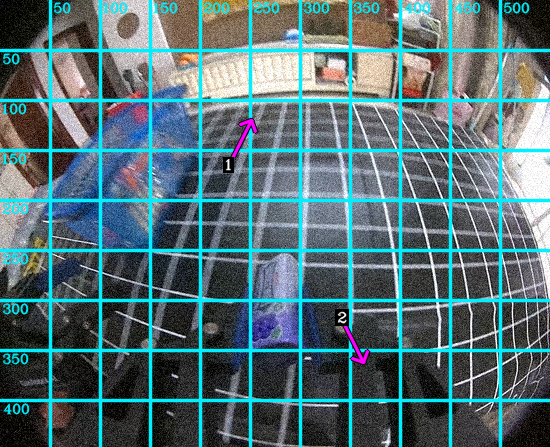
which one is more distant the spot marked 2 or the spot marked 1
spot marked 1
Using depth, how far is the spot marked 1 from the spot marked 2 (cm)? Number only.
43.8
